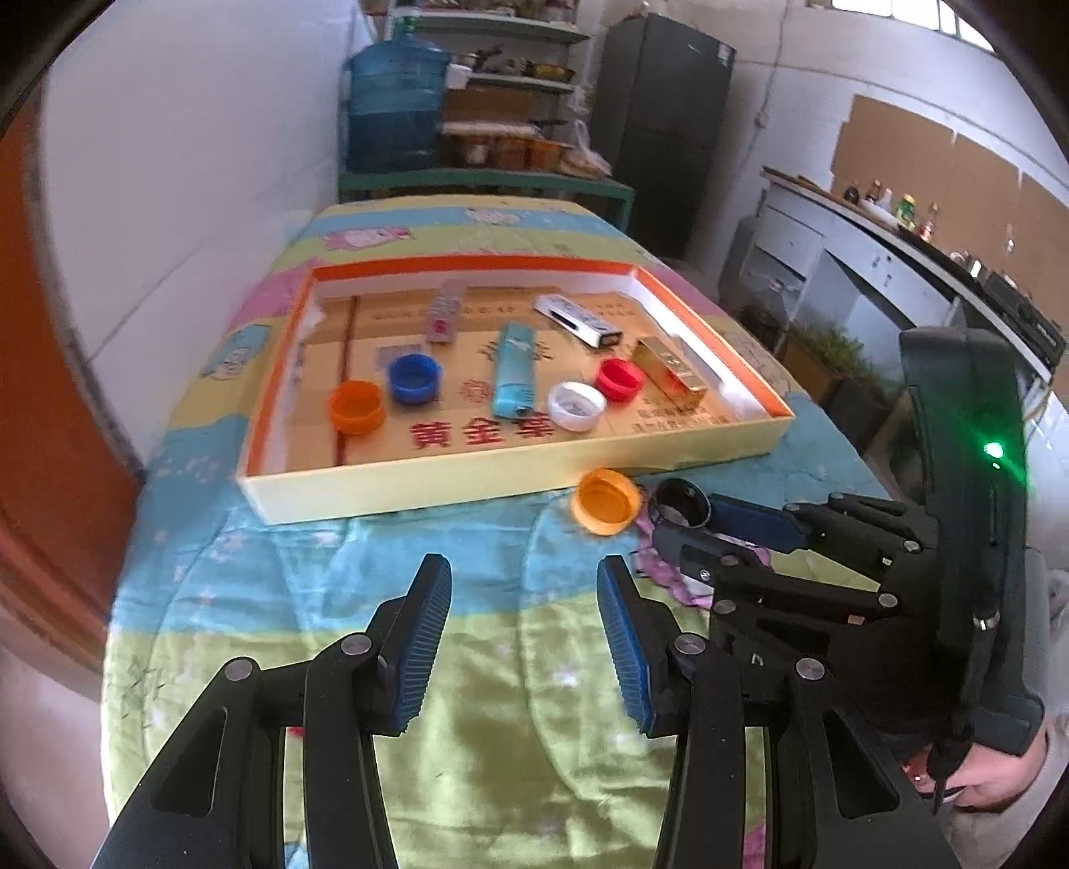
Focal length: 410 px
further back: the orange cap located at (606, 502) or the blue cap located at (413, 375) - the blue cap
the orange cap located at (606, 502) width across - 3.1 cm
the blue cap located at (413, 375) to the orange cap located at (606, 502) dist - 13.0 cm
